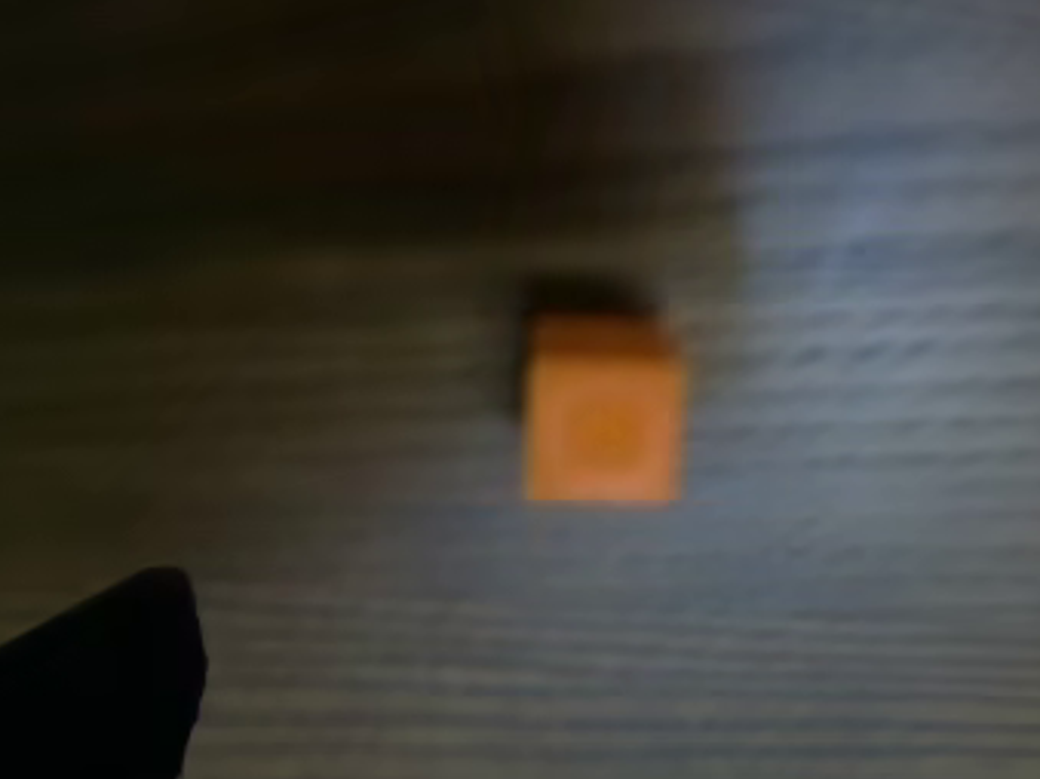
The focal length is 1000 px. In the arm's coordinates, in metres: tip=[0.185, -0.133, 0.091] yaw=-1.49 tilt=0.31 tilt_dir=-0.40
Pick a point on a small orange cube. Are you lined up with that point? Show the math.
Small orange cube: at (602, 372)
Going straight down, the gripper lands at: (594, 385)
Offset right in the picture ≈ 0.002 m
Offset up in the picture ≈ 0.002 m
Picture right, in the arm's axes = (cos(yaw), sin(yaw)) = (cos(-1.49), sin(-1.49)) = (0.081, -0.997)
Picture up, in the arm's axes = (-sin(yaw), cos(yaw)) = (0.997, 0.081)
Move = offset right · picture right + offset up · picture up = 0.002 · (0.081, -0.997) + 0.002 · (0.997, 0.081) = (0.002, -0.002) m
Target = tip + move = (0.185, -0.133) + (0.002, -0.002) = (0.187, -0.135) m
Length of the move = √(0.002² + (-0.002)²) = 0.003 m
Lined up (within 0.02 m)? 0.003 < 0.02, so yes
